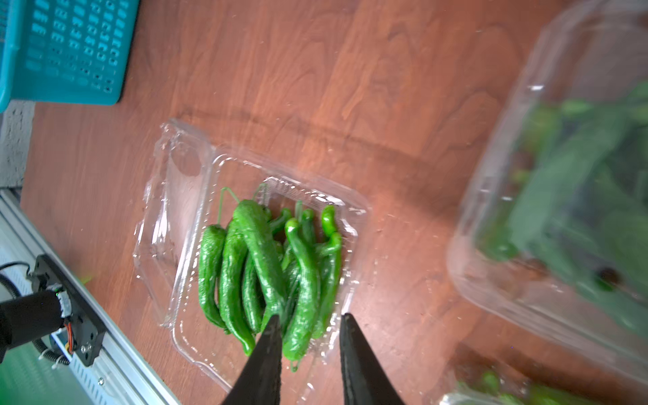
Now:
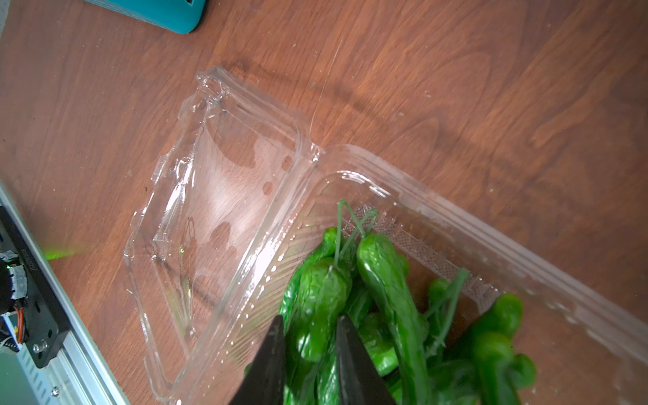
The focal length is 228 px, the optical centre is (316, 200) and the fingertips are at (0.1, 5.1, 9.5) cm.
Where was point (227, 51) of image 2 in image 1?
[178, 105]
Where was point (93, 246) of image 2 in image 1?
[114, 262]
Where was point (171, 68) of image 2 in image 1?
[147, 124]
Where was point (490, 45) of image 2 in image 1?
[312, 69]
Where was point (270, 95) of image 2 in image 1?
[206, 126]
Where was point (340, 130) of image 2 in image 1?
[248, 137]
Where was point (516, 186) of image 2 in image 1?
[340, 143]
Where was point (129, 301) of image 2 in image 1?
[143, 292]
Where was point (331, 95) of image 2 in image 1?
[240, 118]
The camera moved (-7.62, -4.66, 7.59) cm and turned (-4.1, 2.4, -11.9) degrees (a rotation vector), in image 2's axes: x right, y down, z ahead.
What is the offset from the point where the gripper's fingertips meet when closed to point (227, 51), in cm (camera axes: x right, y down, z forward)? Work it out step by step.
Same point in image 1: (178, 105)
Lens distortion: small
Without the rotation = (178, 105) rotated by (4.1, -2.4, 11.9) degrees = (185, 53)
Shift in x = 185 - 227 = -42 px
Pixels from centre = 185 - 316 = -131 px
Depth = (focal length · move right - pixels from centre · move ahead) / shift = (228 · (-7.62) - (-131) · 7.59) / (-42) = (-1737.36 - (-994.29)) / (-42) = -743.07 / (-42) = 17.7 cm
Right of the camera ≈ -6.9 cm
Down from the camera ≈ -10.8 cm
Offset = (right, down, depth) - fingertips = (-6.9, -10.8, 17.7) - (0.1, 5.1, 9.5) = (-7.0, -15.9, 8.2) cm
Between the fingers? no
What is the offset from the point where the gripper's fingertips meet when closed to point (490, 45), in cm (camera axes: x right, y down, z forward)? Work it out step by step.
Same point in image 1: (312, 69)
Lens distortion: small
Without the rotation = (312, 69) rotated by (4.1, -2.4, 11.9) degrees = (332, 48)
Shift in x = 332 - 490 = -158 px
Pixels from centre = 332 - 316 = 16 px
Depth = (focal length · move right - pixels from centre · move ahead) / shift = (228 · (-7.62) - 16 · 7.59) / (-158) = (-1737.36 - 121.44) / (-158) = -1858.8 / (-158) = 11.8 cm
Right of the camera ≈ 9.1 cm
Down from the camera ≈ -7.5 cm
Offset = (right, down, depth) - fingertips = (9.1, -7.5, 11.8) - (0.1, 5.1, 9.5) = (9.0, -12.6, 2.3) cm
Between the fingers? no
